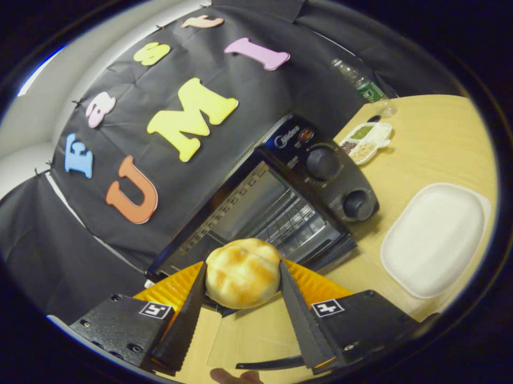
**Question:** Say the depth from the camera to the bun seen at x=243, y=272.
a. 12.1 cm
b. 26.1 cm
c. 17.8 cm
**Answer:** a.

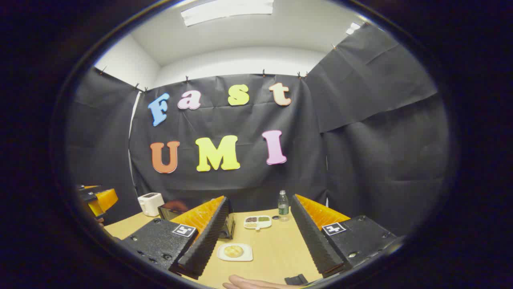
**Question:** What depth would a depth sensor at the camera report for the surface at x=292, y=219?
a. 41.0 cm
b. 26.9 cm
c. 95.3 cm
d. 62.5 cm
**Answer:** d.

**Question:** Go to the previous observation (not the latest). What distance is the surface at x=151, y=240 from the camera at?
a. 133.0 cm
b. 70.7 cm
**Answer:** b.

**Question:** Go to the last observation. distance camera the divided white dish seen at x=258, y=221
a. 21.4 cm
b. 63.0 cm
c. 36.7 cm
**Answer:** b.

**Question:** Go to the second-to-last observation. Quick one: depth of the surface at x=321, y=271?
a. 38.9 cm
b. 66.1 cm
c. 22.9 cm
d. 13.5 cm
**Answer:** c.

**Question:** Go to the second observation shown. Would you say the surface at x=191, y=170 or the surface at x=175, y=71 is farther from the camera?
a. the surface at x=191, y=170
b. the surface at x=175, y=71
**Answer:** b.

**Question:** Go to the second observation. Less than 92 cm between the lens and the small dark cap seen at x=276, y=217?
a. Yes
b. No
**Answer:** a.

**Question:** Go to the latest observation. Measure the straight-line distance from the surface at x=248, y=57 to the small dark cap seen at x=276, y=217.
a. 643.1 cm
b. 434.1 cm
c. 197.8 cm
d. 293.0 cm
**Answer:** c.

